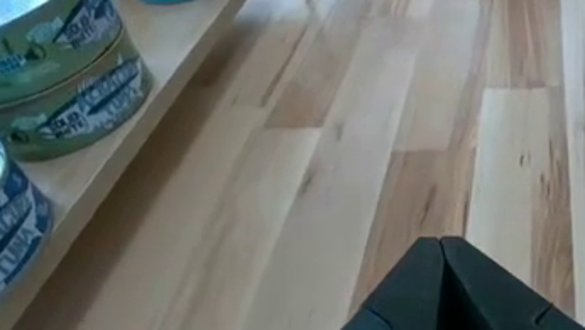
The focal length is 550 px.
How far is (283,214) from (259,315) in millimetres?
56

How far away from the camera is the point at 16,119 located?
0.27m

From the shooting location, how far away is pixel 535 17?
328mm

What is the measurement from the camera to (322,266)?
241mm

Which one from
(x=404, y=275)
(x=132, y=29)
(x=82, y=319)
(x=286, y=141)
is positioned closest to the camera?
(x=404, y=275)

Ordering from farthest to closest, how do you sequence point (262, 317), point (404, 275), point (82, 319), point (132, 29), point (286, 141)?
point (132, 29), point (286, 141), point (82, 319), point (262, 317), point (404, 275)

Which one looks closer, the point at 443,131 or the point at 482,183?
the point at 482,183

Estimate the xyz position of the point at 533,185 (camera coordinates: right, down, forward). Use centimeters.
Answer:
(10.9, 0.9, 23.4)

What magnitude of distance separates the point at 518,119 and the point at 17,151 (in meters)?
0.24

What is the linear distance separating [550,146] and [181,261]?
184 mm

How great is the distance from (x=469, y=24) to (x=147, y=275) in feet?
0.79

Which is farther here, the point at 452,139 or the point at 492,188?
the point at 452,139

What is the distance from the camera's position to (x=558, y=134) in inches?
9.87

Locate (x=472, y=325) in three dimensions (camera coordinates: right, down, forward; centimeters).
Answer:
(2.5, 2.2, 7.3)

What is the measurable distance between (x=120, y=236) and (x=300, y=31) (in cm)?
19.1

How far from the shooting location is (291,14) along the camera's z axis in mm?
422

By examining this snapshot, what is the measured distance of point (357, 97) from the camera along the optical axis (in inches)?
12.69

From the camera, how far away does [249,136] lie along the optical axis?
1.069 feet

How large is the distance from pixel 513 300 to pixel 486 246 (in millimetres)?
158

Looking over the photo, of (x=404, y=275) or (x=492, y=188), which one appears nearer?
(x=404, y=275)

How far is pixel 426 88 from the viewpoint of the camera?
30.8cm

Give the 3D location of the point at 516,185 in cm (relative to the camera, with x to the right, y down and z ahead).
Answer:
(10.2, 0.9, 23.7)

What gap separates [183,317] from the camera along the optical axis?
9.70 inches
